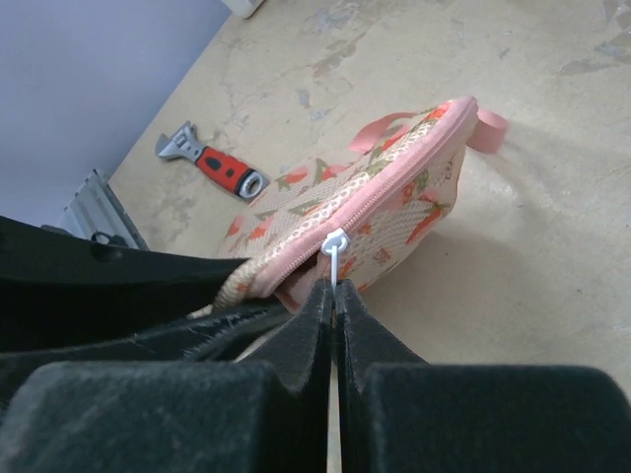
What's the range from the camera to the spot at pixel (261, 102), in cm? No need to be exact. About 53 cm.
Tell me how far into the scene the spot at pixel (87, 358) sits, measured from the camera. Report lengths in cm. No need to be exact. Its depth is about 12 cm.
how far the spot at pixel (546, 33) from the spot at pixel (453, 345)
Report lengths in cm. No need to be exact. Roughly 26 cm in a straight line.
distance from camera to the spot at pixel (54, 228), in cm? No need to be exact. The camera is 72 cm from the spot at pixel (54, 228).
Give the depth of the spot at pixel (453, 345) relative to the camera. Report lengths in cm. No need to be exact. The camera is 29 cm from the spot at pixel (453, 345).
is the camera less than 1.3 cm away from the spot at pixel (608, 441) no
